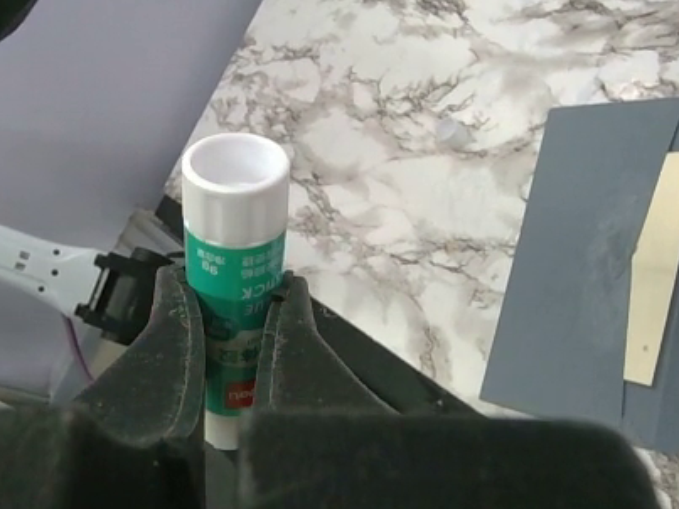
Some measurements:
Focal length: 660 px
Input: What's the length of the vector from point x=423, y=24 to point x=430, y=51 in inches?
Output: 1.5
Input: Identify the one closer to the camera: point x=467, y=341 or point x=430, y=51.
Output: point x=467, y=341
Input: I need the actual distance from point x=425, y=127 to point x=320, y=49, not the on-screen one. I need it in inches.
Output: 8.3
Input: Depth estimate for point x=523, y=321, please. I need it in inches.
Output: 18.3
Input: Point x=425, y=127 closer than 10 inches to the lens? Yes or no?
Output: no
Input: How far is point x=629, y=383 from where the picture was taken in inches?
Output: 16.0
